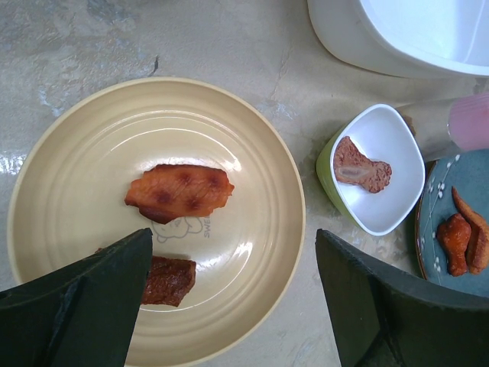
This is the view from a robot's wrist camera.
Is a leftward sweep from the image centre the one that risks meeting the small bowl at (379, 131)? No
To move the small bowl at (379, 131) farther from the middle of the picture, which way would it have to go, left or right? Right
